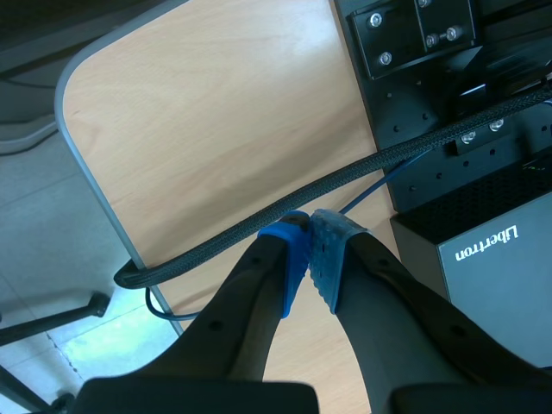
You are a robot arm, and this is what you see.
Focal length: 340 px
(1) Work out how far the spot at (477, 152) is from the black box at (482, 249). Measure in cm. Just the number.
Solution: 11.1
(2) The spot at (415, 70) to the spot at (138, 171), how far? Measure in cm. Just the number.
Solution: 26.0
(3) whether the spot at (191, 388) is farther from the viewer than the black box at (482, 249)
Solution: no
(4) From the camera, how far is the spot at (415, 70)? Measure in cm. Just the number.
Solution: 30.3
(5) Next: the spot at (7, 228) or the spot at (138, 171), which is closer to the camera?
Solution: spot at (138, 171)
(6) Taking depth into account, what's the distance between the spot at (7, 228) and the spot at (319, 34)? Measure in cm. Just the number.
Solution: 112.4
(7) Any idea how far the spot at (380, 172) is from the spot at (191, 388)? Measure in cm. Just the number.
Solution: 31.2
